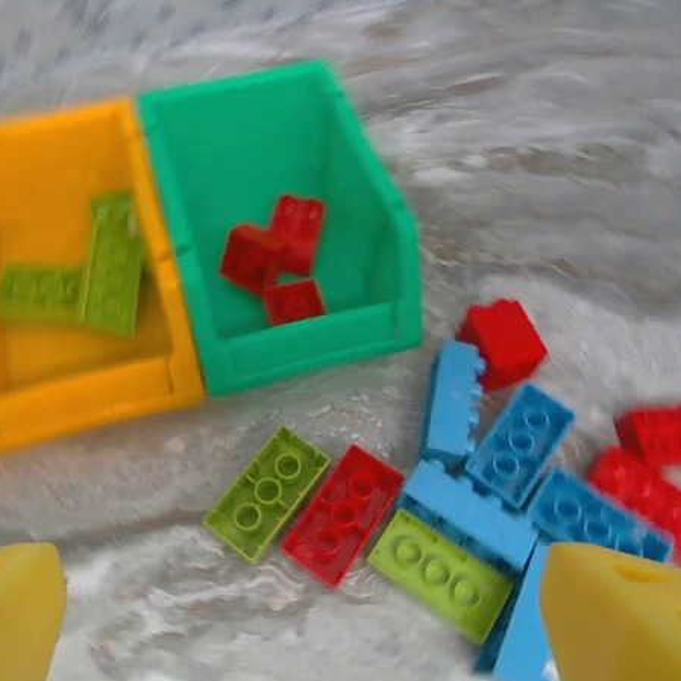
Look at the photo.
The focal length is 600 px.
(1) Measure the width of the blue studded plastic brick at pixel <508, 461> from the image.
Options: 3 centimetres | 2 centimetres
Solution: 3 centimetres
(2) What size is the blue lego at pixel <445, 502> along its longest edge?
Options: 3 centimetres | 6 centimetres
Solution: 6 centimetres
